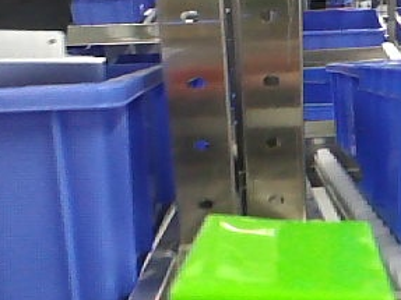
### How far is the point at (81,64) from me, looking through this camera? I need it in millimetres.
Its depth is about 538 millimetres.

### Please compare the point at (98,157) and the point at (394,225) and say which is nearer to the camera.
The point at (98,157) is closer.

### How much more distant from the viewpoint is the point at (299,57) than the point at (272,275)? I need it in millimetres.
My estimate is 415 millimetres.

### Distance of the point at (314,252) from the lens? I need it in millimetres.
About 106 millimetres from the camera.

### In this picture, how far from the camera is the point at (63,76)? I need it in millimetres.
Its depth is about 516 millimetres.

